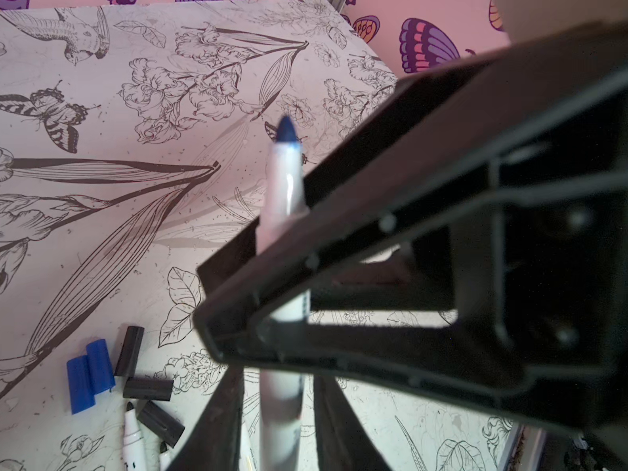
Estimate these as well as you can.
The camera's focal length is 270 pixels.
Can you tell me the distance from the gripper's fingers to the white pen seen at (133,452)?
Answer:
6.5 inches.
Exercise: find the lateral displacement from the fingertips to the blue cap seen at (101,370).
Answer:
5.1 inches to the left.
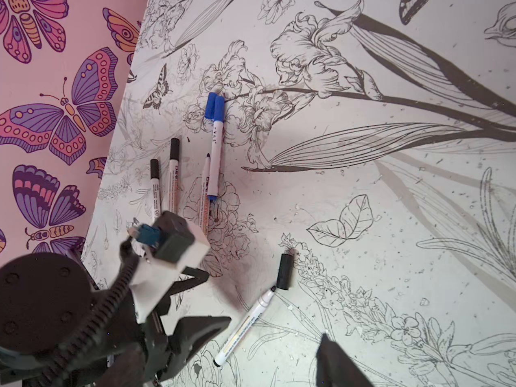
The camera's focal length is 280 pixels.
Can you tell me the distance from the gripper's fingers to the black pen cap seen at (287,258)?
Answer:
8.2 inches.
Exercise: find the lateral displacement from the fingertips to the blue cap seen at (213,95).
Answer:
0.7 inches to the left.
